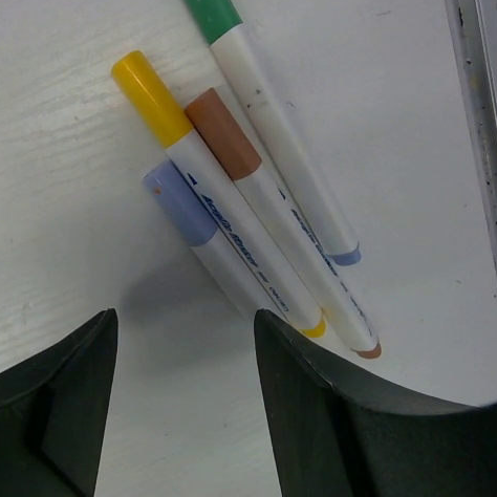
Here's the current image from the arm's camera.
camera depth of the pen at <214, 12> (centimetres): 12.8
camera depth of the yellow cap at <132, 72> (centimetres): 13.0
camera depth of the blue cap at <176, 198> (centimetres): 14.2
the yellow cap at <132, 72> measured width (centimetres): 1.2
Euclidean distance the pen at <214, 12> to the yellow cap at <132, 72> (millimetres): 32
